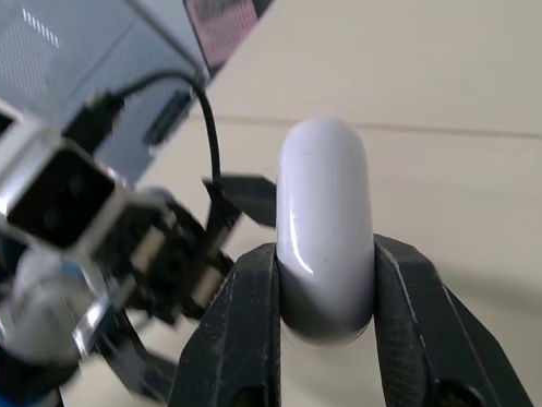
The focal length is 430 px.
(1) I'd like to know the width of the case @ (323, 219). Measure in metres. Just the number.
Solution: 0.020
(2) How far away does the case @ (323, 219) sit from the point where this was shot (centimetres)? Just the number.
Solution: 8.7
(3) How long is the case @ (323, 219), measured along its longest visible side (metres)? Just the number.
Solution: 0.052
